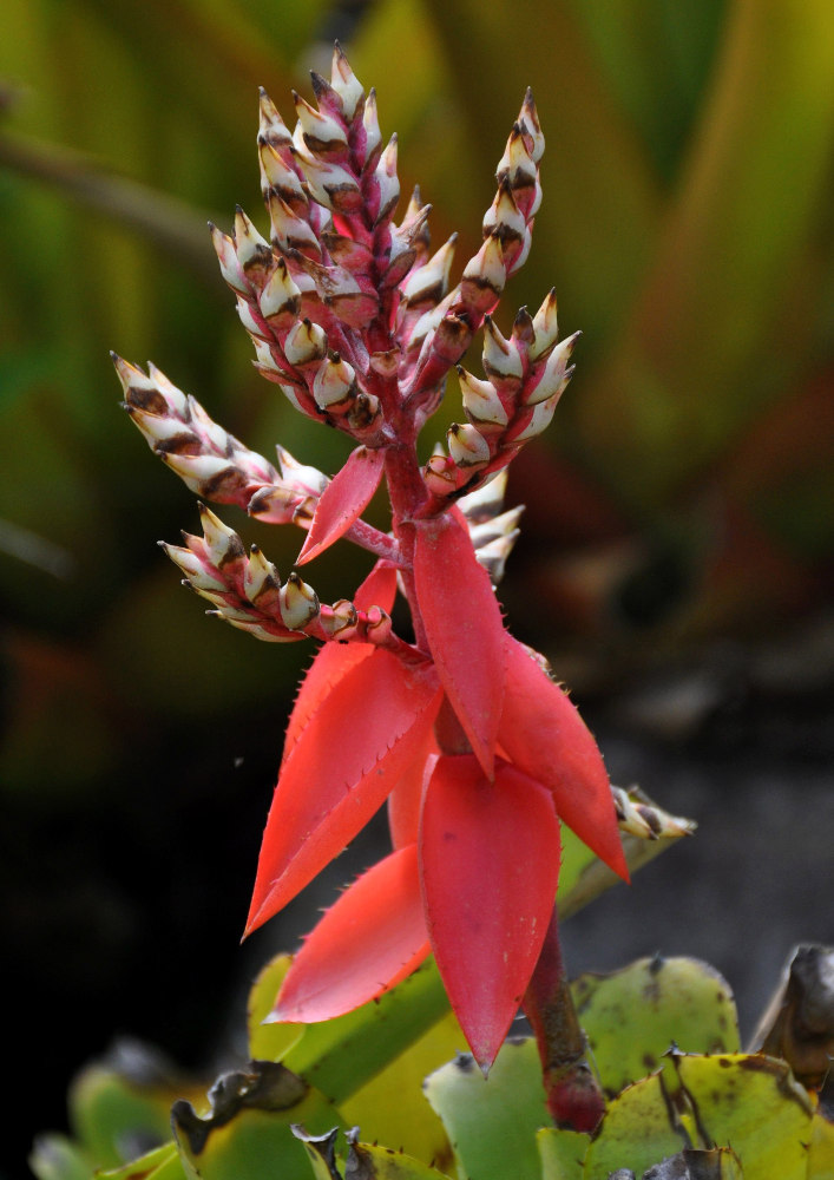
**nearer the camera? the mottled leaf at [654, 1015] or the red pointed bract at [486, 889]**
red pointed bract

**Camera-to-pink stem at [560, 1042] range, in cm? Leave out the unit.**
61.0

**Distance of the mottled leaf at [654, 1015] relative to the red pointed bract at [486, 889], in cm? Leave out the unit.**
16.3

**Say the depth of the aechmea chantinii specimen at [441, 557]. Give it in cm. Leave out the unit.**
57.0

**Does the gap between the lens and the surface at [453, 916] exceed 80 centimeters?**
no

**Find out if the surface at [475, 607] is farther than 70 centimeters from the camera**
no

